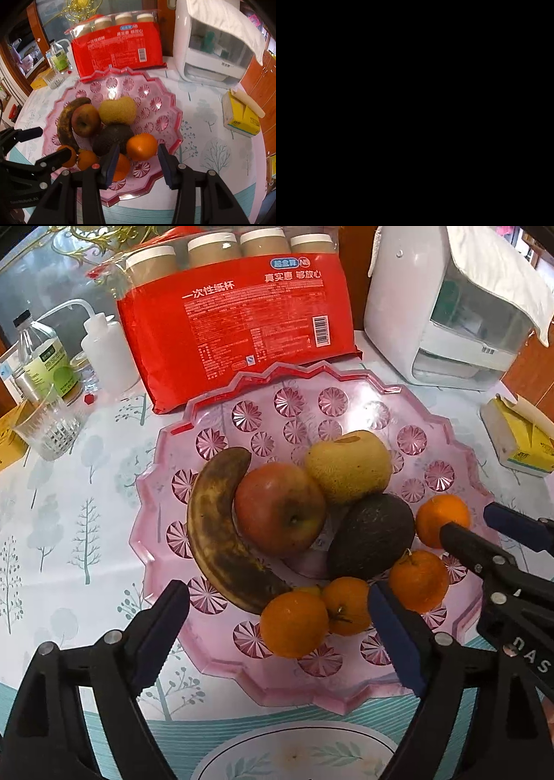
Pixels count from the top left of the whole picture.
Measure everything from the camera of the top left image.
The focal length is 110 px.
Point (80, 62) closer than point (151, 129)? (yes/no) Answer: no
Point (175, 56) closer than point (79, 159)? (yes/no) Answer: no
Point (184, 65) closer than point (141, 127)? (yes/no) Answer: no
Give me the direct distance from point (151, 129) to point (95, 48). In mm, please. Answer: 271
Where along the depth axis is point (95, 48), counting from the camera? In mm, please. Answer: 238
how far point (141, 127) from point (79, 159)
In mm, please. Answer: 129
